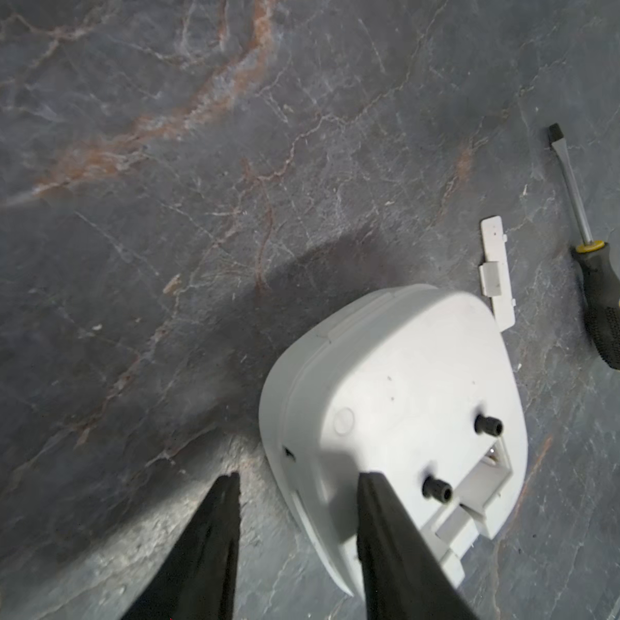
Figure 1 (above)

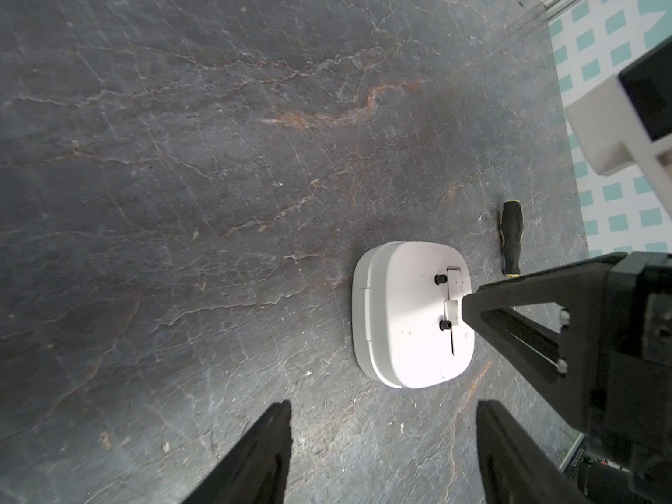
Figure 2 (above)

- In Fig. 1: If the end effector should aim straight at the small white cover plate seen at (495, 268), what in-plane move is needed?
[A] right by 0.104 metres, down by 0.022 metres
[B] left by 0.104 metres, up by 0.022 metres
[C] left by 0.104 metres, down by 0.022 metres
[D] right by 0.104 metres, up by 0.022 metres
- D
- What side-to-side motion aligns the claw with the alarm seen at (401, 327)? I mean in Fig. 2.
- Right by 0.013 metres.
